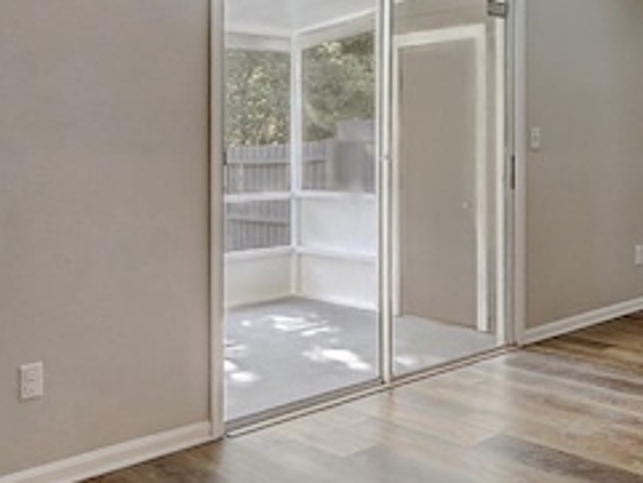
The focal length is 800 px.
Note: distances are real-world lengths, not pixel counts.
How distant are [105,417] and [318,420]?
87cm

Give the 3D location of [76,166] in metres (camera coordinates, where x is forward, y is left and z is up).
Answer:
(3.20, 0.84, 0.29)

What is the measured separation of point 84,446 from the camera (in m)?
3.31

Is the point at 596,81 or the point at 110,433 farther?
the point at 596,81

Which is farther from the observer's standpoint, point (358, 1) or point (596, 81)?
point (596, 81)

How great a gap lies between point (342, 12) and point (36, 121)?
1.75 meters

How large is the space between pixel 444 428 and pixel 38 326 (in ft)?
5.23

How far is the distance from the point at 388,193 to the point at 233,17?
1133 mm

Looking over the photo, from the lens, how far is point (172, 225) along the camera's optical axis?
3.42m

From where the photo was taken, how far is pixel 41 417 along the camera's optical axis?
10.6 feet

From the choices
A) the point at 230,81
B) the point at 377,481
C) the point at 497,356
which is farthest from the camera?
the point at 497,356

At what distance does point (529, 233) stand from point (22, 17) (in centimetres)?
292

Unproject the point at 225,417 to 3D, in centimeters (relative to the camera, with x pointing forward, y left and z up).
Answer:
(373, 37, -74)

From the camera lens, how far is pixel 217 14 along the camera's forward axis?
11.2 feet

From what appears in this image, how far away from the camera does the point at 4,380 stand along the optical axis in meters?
3.14

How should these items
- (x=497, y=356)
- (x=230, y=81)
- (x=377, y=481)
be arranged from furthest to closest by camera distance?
1. (x=497, y=356)
2. (x=230, y=81)
3. (x=377, y=481)

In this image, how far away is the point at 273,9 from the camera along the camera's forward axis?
418 cm

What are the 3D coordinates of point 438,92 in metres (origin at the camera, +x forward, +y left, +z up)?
(4.52, -0.67, 0.85)

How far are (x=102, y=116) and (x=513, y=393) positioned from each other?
2200mm

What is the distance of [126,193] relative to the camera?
130 inches

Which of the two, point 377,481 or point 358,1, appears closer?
point 377,481

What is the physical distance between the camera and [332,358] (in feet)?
15.0

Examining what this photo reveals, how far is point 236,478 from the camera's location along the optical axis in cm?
318
